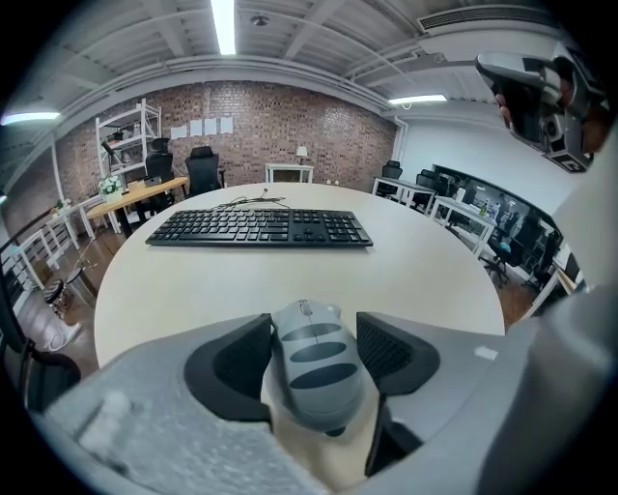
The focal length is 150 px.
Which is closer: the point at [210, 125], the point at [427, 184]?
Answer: the point at [210, 125]
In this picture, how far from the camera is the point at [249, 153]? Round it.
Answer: 2.4 meters
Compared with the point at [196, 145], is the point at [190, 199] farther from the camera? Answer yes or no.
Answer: no
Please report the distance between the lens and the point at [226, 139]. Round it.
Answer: 2.1 meters
